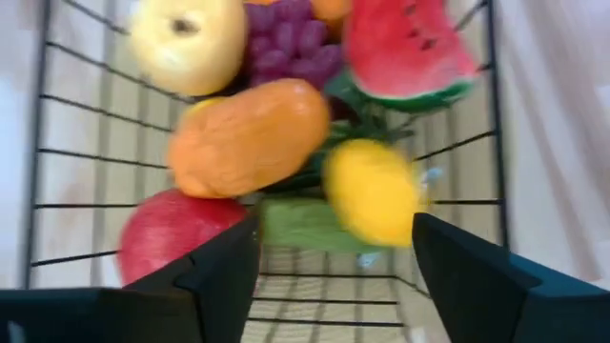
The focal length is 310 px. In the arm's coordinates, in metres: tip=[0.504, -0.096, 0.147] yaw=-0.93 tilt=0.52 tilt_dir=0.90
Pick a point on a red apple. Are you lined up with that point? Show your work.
Red apple: at (177, 237)
Where the gripper would land: (345, 225)
Offset right in the picture ≈ -0.089 m
Offset up in the picture ≈ -0.006 m
Picture right, in the arm's axes = (cos(yaw), sin(yaw)) = (cos(-0.93), sin(-0.93)) = (0.598, -0.802)
Picture up, in the arm's axes = (-sin(yaw), cos(yaw)) = (0.802, 0.598)
Move = offset right × picture right + offset up × picture up = -0.089 × (0.598, -0.802) + (-0.006) × (0.802, 0.598) = (-0.058, 0.068) m
Goal = tip + move = (0.504, -0.096) + (-0.058, 0.068) = (0.446, -0.028) m
Distance to move = √((-0.058)² + 0.068²) = 0.089 m
Lined up (within 0.02 m)? 0.089 ≥ 0.02, so no
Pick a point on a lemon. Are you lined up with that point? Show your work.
Lemon: at (372, 191)
Where the gripper would land: (345, 225)
Offset right in the picture ≈ 0.015 m
Offset up in the picture ≈ 0.019 m
Picture right, in the arm's axes = (cos(yaw), sin(yaw)) = (cos(-0.93), sin(-0.93)) = (0.598, -0.802)
Picture up, in the arm's axes = (-sin(yaw), cos(yaw)) = (0.802, 0.598)
Move = offset right × picture right + offset up × picture up = 0.015 × (0.598, -0.802) + 0.019 × (0.802, 0.598) = (0.024, -0.001) m
Goal = tip + move = (0.504, -0.096) + (0.024, -0.001) = (0.528, -0.097) m
Distance to move = √(0.024² + (-0.001)²) = 0.024 m
Lined up (within 0.02 m)? 0.024 ≥ 0.02, so no
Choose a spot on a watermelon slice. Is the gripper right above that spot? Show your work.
Watermelon slice: at (405, 48)
Where the gripper would land: (345, 225)
Offset right in the picture ≈ 0.034 m
Offset up in the picture ≈ 0.091 m
Picture right, in the arm's axes = (cos(yaw), sin(yaw)) = (cos(-0.93), sin(-0.93)) = (0.598, -0.802)
Picture up, in the arm's axes = (-sin(yaw), cos(yaw)) = (0.802, 0.598)
Move = offset right × picture right + offset up × picture up = 0.034 × (0.598, -0.802) + 0.091 × (0.802, 0.598) = (0.093, 0.027) m
Goal = tip + move = (0.504, -0.096) + (0.093, 0.027) = (0.597, -0.069) m
Distance to move = √(0.093² + 0.027²) = 0.097 m
Lined up (within 0.02 m)? 0.097 ≥ 0.02, so no
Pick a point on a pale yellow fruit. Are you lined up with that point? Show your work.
Pale yellow fruit: at (186, 43)
Where the gripper would land: (345, 225)
Offset right in the picture ≈ -0.087 m
Offset up in the picture ≈ 0.105 m
Picture right, in the arm's axes = (cos(yaw), sin(yaw)) = (cos(-0.93), sin(-0.93)) = (0.598, -0.802)
Picture up, in the arm's axes = (-sin(yaw), cos(yaw)) = (0.802, 0.598)
Move = offset right × picture right + offset up × picture up = -0.087 × (0.598, -0.802) + 0.105 × (0.802, 0.598) = (0.032, 0.133) m
Goal = tip + move = (0.504, -0.096) + (0.032, 0.133) = (0.536, 0.037) m
Distance to move = √(0.032² + 0.133²) = 0.137 m
Lined up (within 0.02 m)? 0.137 ≥ 0.02, so no
